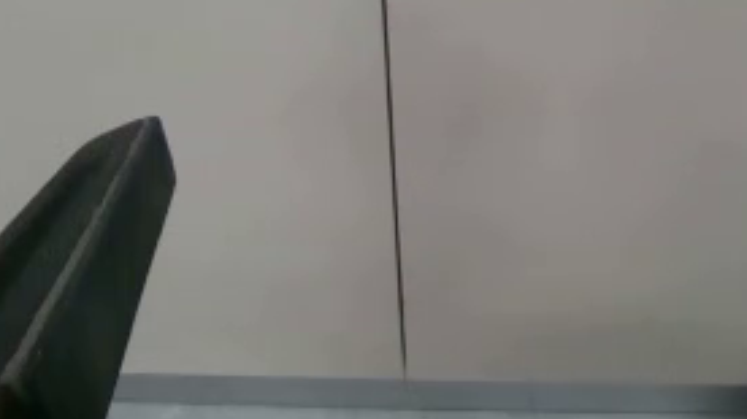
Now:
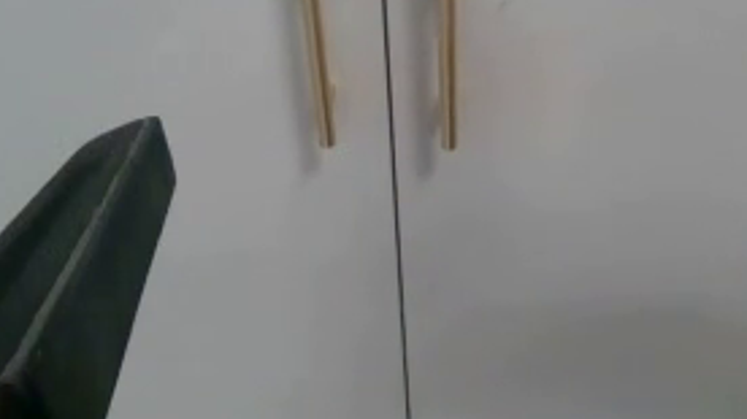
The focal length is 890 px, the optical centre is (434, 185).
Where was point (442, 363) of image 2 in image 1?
[439, 212]
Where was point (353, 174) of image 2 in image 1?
out of view
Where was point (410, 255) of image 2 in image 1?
[400, 63]
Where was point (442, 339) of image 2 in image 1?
[439, 179]
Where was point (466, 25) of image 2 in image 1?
out of view
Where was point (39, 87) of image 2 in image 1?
out of view
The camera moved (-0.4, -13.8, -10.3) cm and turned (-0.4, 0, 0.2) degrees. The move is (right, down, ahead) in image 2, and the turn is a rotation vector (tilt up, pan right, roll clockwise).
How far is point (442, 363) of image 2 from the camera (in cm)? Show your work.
Same point in image 1: (439, 212)
Lens distortion: small
With the camera's turn undone = (439, 212) rotated by (0.4, 0, -0.2) degrees = (439, 206)
Disparity in y = 206 - 363 = -157 px
Pixels from centre = 206 - 185 = 21 px
Depth = (focal length * move down - pixels from centre * move ahead) / disparity = (890 * (-13.8) - 21 * (-10.3)) / (-157) = (-12282 - (-216.3)) / (-157) = -12065.7 / (-157) = 76.9 cm
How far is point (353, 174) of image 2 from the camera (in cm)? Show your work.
Same point in image 1: out of view, so can't triangulate
Depth: about 63.4 cm
